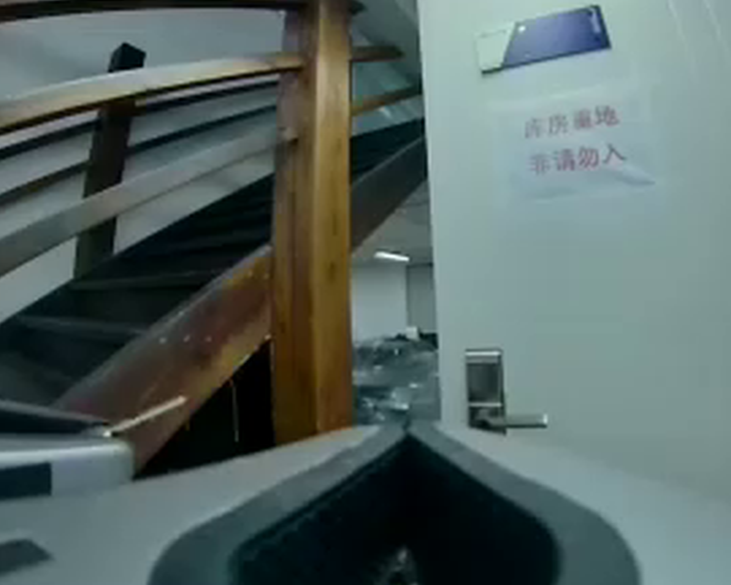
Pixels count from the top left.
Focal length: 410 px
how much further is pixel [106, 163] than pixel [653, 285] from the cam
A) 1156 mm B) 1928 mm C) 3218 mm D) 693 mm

A

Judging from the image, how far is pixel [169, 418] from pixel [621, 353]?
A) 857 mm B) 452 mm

A

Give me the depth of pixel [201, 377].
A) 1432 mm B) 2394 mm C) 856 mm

C

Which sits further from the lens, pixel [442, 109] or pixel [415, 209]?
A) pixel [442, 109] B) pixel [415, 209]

B

